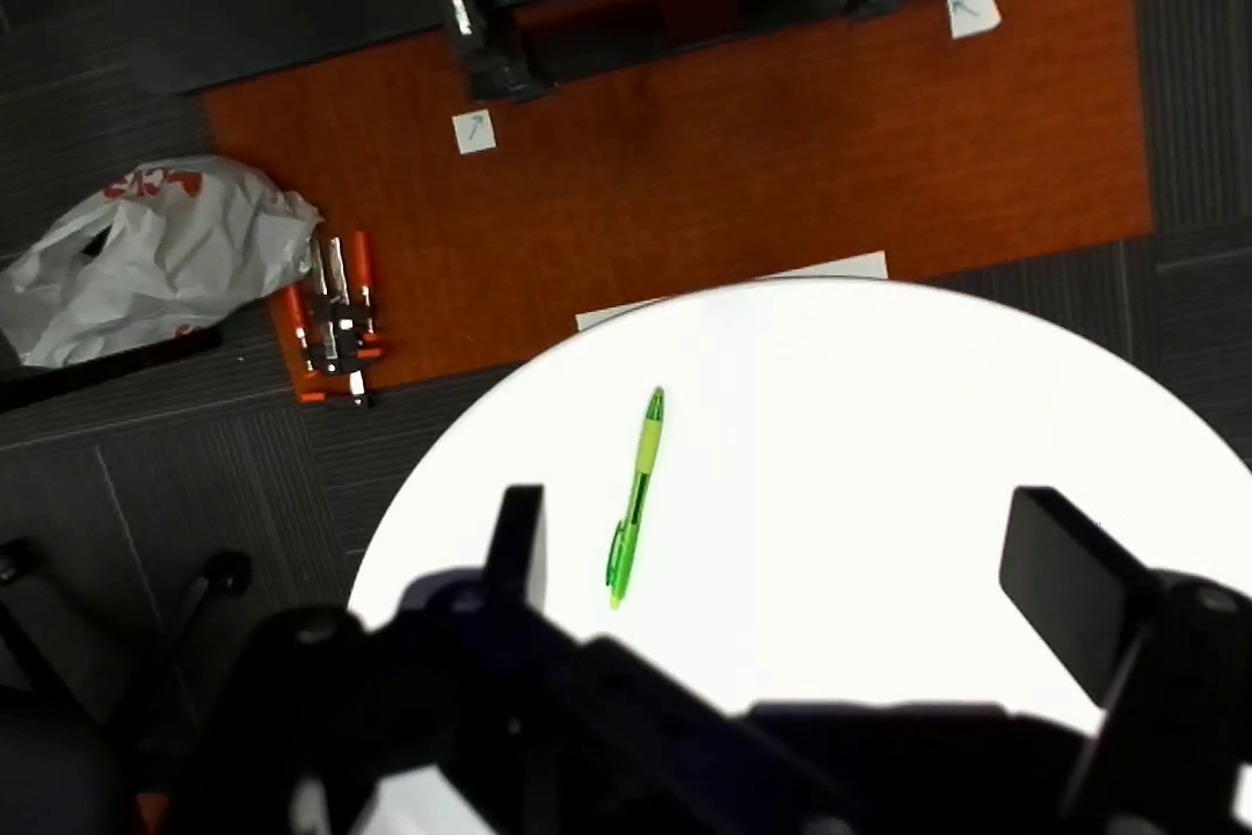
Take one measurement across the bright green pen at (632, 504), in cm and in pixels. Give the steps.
True size ≈ 13.7 cm
Edges: (611, 604), (658, 387)
Size in pixels = √((658 - 611)² + (604 - 387)²) = 222 px
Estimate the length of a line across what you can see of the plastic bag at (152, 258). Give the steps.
True size ≈ 40.1 cm
Edges: (7, 337), (279, 190)
Size in pixels = √((279 - 7)² + (337 - 190)²) = 309 px
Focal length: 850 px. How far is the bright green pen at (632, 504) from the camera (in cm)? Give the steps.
Distance from the camera = focal length · true size / size in pixels = 850 · 13.7 / 222 = 52.5 cm
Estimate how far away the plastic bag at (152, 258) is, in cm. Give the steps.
Distance from the camera = focal length · true size / size in pixels = 850 · 40.1 / 309 = 110.3 cm
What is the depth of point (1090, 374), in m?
0.455
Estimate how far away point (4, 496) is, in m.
1.420
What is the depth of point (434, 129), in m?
1.196
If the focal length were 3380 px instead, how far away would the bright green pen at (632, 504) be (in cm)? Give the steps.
Distance from the camera = focal length · true size / size in pixels = 3380 · 13.7 / 222 = 208.6 cm
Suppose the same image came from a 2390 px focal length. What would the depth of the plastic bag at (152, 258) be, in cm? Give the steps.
Distance from the camera = focal length · true size / size in pixels = 2390 · 40.1 / 309 = 310.2 cm
